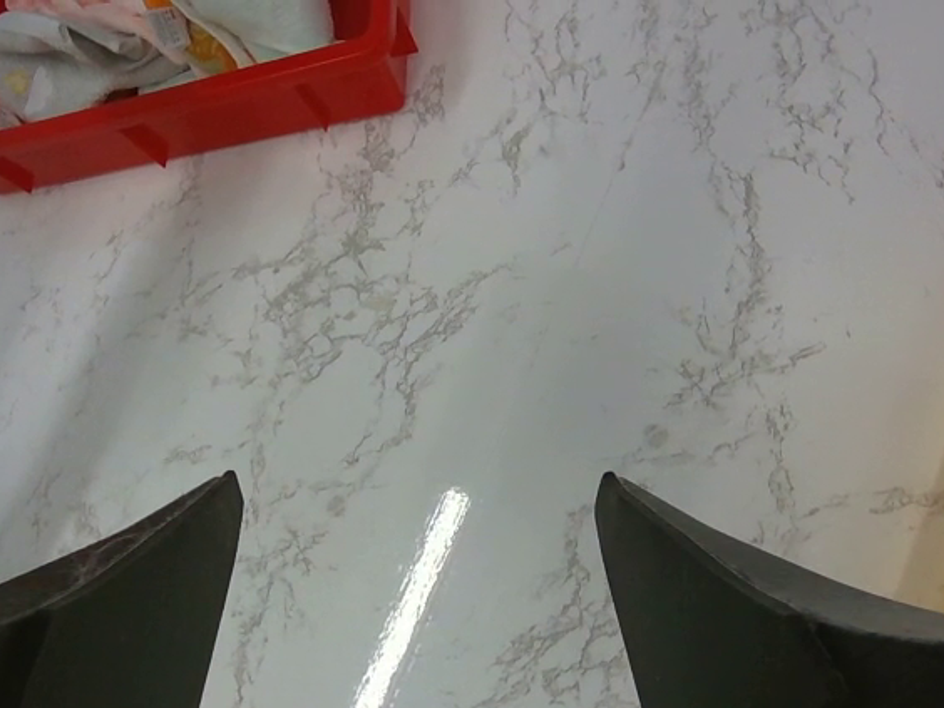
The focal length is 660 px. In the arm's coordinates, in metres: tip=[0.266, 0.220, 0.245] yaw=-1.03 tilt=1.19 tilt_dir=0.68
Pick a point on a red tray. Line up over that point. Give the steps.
Red tray: at (193, 118)
Going straight down, the gripper lands at: (556, 560)
Offset right in the picture ≈ -0.232 m
Offset up in the picture ≈ 0.313 m
Picture right, in the arm's axes = (cos(yaw), sin(yaw)) = (cos(-1.03), sin(-1.03)) = (0.515, -0.857)
Picture up, in the arm's axes = (-sin(yaw), cos(yaw)) = (0.857, 0.515)
Move = offset right · picture right + offset up · picture up = -0.232 · (0.515, -0.857) + 0.313 · (0.857, 0.515) = (0.149, 0.360) m
Target = tip + move = (0.266, 0.220) + (0.149, 0.360) = (0.415, 0.580) m
Length of the move = √(0.149² + 0.360²) = 0.390 m
Lined up before moving (within 0.02 m)? 0.390 ≥ 0.02, so no
